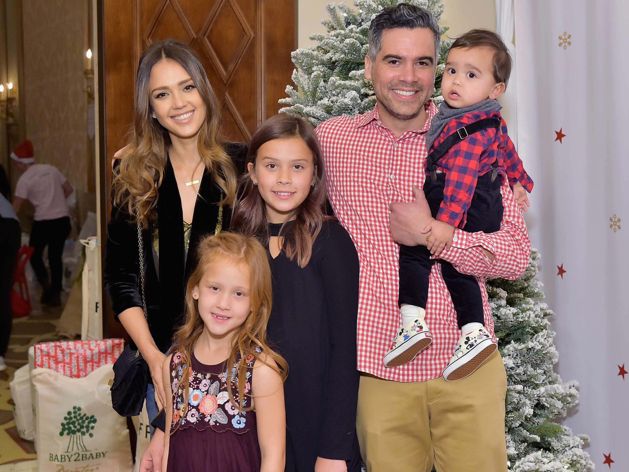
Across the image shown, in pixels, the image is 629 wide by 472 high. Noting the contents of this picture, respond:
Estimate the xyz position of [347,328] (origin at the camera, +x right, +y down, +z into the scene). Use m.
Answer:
(0.08, 0.23, 1.46)

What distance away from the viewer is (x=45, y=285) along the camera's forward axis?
3489 millimetres

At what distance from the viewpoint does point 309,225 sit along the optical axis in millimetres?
1510

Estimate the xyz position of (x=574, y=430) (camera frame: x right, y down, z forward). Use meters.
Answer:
(1.03, 0.77, 2.32)

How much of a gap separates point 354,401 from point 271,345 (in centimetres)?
25

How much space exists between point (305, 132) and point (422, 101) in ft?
1.09

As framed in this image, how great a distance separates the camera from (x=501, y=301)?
6.48 ft

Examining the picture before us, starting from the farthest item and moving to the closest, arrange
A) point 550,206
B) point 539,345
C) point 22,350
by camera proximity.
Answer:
point 22,350
point 550,206
point 539,345

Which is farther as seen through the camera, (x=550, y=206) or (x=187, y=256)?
(x=550, y=206)

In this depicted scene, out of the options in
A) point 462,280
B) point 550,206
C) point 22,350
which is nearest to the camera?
point 462,280

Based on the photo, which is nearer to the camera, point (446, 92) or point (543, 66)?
point (446, 92)

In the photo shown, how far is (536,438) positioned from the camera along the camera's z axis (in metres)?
1.93

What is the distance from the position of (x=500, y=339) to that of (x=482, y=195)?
711mm

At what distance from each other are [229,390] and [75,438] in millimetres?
1867

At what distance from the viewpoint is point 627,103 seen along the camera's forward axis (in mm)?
2026

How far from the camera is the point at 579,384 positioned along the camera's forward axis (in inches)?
86.3

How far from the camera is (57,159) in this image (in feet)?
11.3

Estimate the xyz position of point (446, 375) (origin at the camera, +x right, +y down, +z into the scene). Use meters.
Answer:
(0.33, 0.35, 1.48)

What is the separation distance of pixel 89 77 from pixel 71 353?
1556mm

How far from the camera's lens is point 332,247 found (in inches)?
58.4

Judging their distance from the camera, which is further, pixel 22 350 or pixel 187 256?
pixel 22 350

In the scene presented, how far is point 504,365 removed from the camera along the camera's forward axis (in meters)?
1.80

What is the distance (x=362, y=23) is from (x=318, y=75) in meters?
0.24
